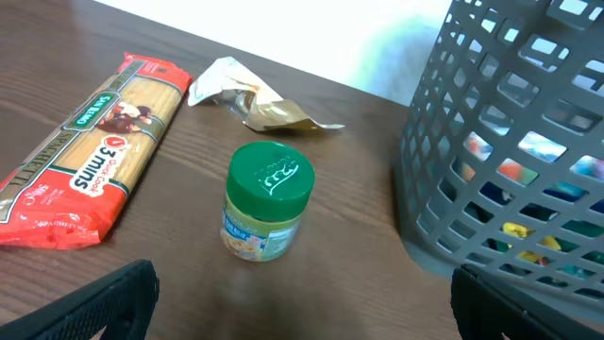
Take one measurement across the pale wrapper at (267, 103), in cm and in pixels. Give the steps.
Real size ≈ 20.1 cm
Edge pixels: (199, 77), (335, 129)
Size in the image = √((335 - 199)² + (129 - 77)²) = 146 px
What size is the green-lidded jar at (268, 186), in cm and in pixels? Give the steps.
Real size ≈ 9.9 cm
Edge pixels: (250, 260), (279, 144)
Size in the image = √((279 - 250)² + (260 - 144)²) = 120 px
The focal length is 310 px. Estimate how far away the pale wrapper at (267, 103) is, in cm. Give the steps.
Depth = focal length × real size / size in the image = 310 × 20.1 / 146 = 42.7 cm
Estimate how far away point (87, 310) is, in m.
0.07
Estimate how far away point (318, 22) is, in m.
0.55
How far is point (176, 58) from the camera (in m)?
0.51
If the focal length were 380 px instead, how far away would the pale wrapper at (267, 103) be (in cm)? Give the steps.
Depth = focal length × real size / size in the image = 380 × 20.1 / 146 = 52.3 cm
